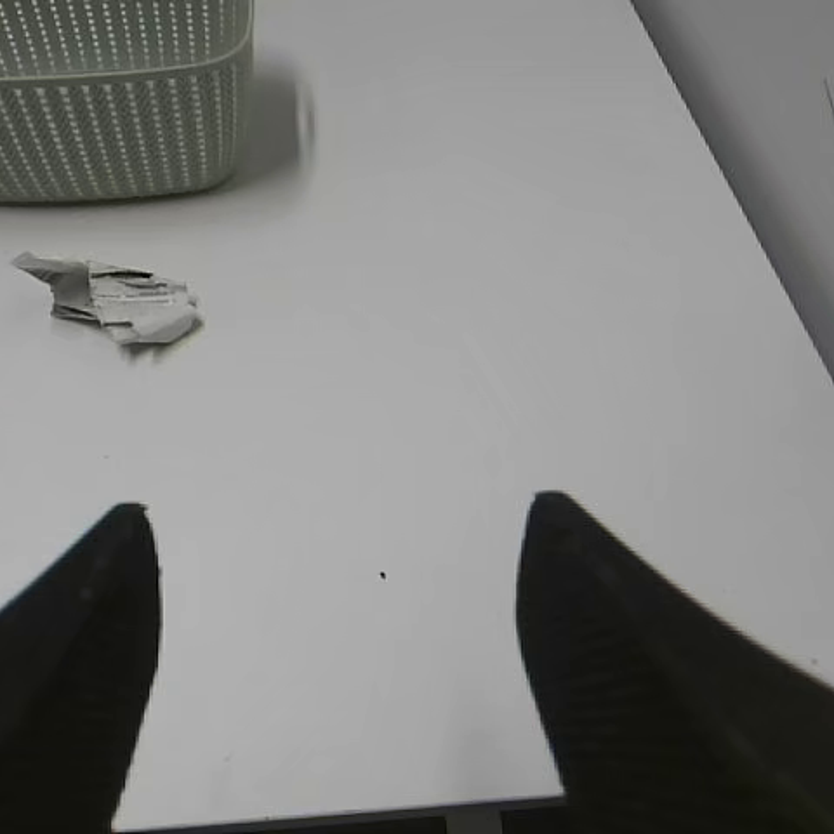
I want a half-size crop that includes the paper seen at (141, 308). Which half do I discard, left or right? Right.
For the shortest reach from an image edge to the basket seen at (28, 99), should the arm enter from the right or left edge? Left.
